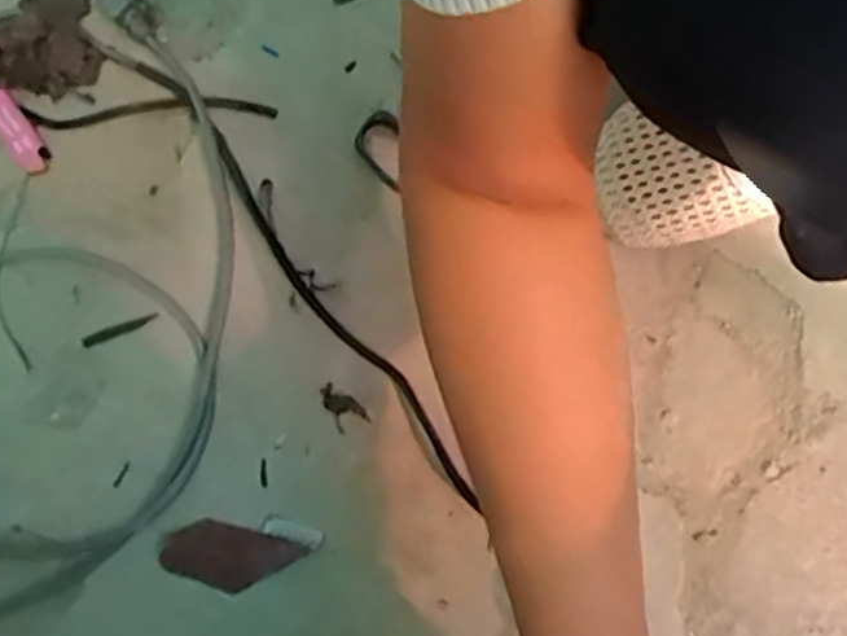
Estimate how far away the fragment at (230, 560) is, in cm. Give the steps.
Edge pixels: (162, 542), (321, 544)
True size ≈ 9.3 cm
Apparent size = sqrt((321 - 162)^2 + (544 - 542)^2) = 159 px
Focal length ≈ 800 px
Depth = focal length * true size / apparent size = 800 * 9.3 / 159 = 46.8 cm
